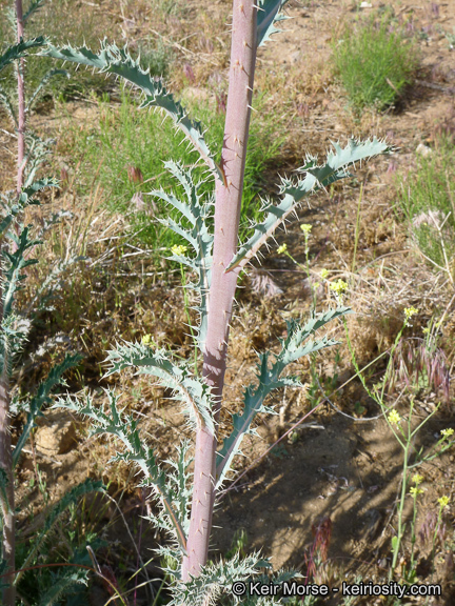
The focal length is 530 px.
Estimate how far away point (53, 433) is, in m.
2.44
